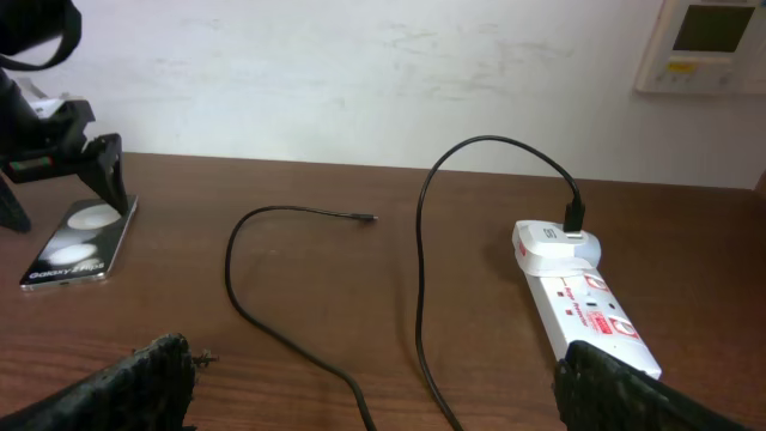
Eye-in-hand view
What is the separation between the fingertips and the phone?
approximately 419 mm
